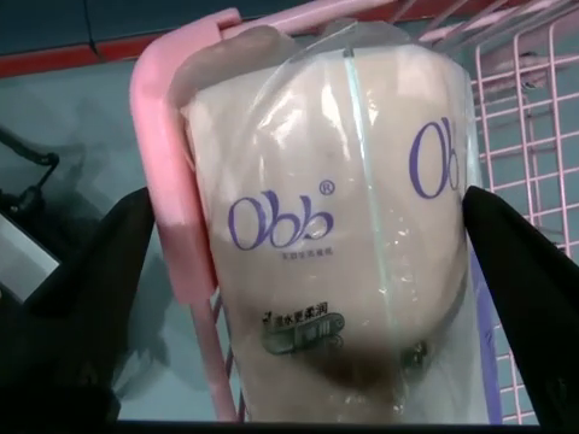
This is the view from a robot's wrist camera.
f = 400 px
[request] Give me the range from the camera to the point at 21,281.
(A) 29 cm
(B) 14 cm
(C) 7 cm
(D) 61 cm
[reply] (D)
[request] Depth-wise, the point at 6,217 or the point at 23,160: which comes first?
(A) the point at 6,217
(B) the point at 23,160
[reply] (A)
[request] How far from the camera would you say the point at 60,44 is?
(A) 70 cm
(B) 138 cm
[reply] (A)
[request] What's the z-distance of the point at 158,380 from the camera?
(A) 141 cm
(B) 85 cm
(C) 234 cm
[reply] (B)
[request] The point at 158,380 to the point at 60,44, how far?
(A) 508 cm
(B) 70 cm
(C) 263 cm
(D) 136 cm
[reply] (B)
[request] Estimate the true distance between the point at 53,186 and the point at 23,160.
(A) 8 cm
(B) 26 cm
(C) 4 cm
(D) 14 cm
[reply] (A)
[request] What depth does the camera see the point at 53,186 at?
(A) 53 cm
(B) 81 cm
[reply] (B)
